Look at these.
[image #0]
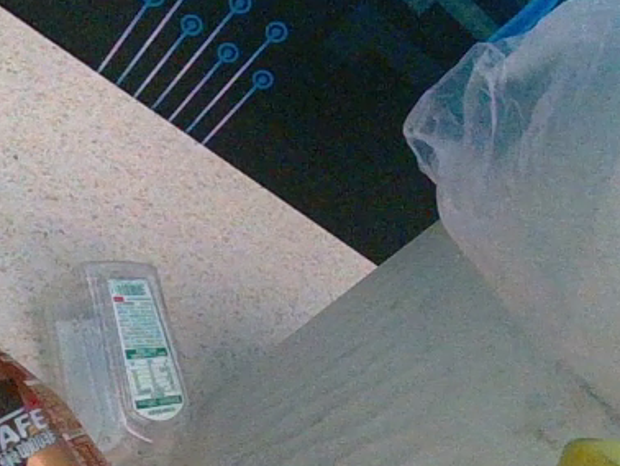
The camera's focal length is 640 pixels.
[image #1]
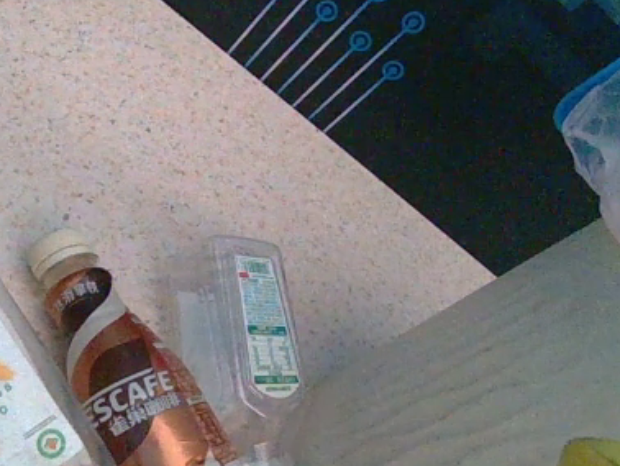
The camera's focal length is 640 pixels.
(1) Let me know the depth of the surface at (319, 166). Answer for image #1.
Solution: Roughly 55.2cm.
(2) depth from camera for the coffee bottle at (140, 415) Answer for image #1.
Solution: Looks like 26.8cm.
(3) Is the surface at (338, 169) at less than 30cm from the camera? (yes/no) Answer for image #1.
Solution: No
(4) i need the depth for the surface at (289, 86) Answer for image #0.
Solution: 53.8cm from the camera.
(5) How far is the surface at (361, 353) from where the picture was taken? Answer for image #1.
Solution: Maybe 47.0cm.
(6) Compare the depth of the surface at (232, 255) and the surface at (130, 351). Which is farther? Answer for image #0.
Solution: The surface at (232, 255), by depth.
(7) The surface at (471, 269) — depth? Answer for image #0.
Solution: The surface at (471, 269) sits about 25.2cm away.
